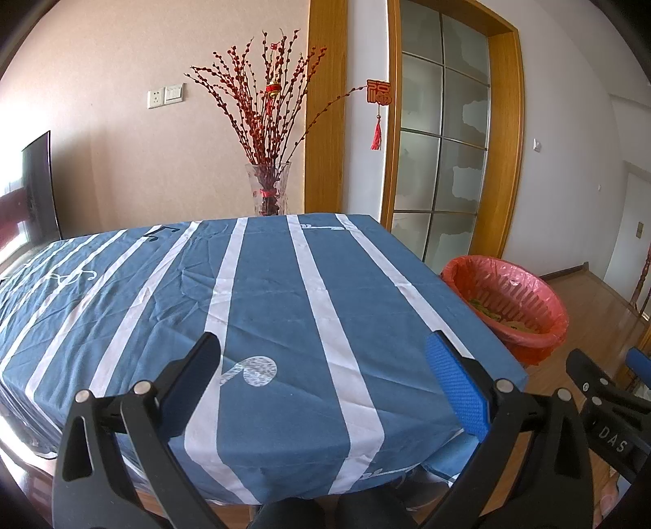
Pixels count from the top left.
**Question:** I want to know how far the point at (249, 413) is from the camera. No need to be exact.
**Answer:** approx. 17 cm

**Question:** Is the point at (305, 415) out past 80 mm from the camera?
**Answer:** yes

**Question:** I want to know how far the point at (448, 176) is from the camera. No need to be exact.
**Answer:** approx. 143 cm

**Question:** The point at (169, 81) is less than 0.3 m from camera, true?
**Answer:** no

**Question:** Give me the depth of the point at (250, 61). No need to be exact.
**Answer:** approx. 71 cm

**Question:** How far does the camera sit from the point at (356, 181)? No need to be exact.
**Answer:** approx. 105 cm

